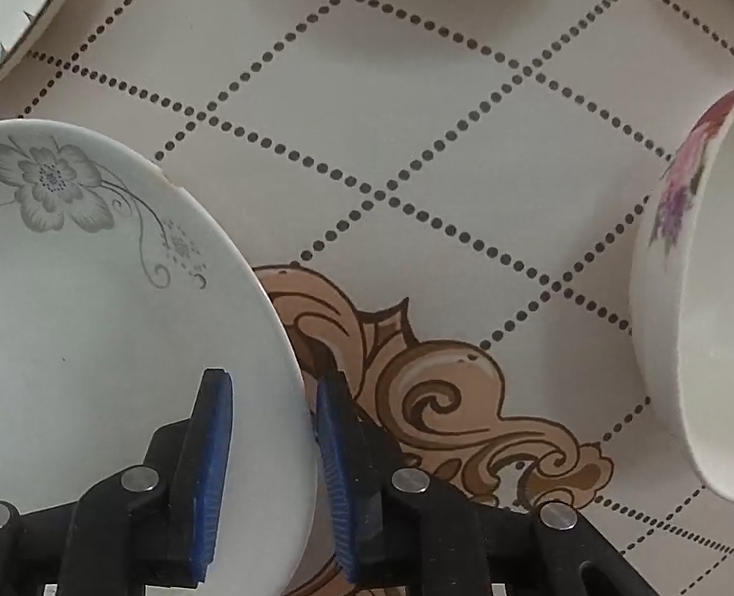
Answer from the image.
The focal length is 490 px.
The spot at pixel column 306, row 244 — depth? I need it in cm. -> 14.9 centimetres.
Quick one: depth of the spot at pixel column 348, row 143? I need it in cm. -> 14.4 centimetres.
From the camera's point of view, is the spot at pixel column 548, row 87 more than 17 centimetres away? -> No.
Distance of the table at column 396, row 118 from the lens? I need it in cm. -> 14.2 centimetres.
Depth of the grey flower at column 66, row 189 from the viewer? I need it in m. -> 0.132 metres.
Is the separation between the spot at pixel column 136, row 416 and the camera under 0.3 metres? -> Yes.
